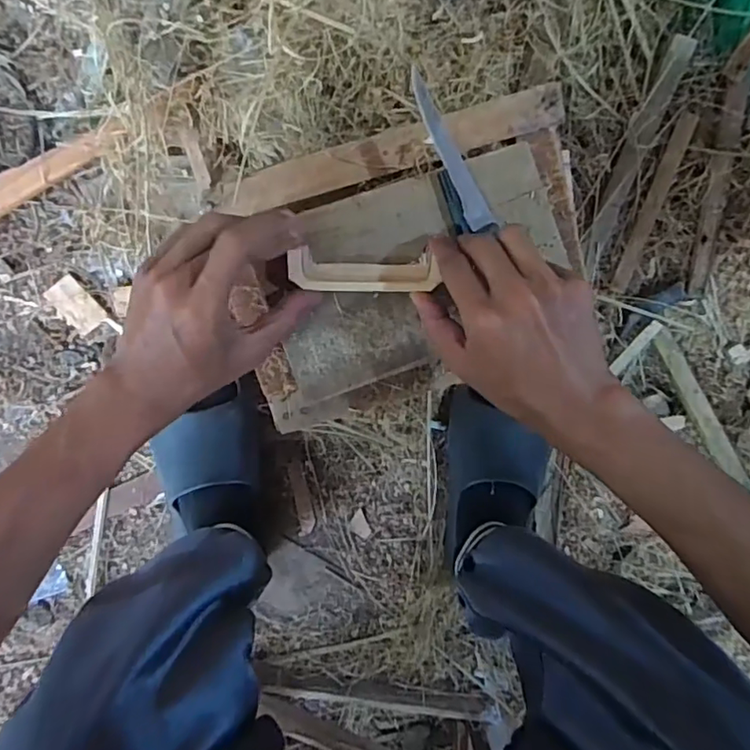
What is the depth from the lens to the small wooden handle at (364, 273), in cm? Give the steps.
Opposite edges: (287, 269), (440, 274)
Actual size across the view ≈ 9.8 cm
Size in the image = √((440 − 287)² + (274 − 269)²) = 153 px
Focal length ≈ 580 px
Depth = focal length × actual size / size in the image = 580 × 9.8 / 153 = 37.2 cm
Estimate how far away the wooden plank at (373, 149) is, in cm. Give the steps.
Opposite edges: (223, 202), (562, 101)
Actual size across the view ≈ 25.2 cm
Size in the image = √((562 − 223)² + (202 − 101)²) = 354 px
Depth = focal length × actual size / size in the image = 580 × 25.2 / 354 = 41.3 cm
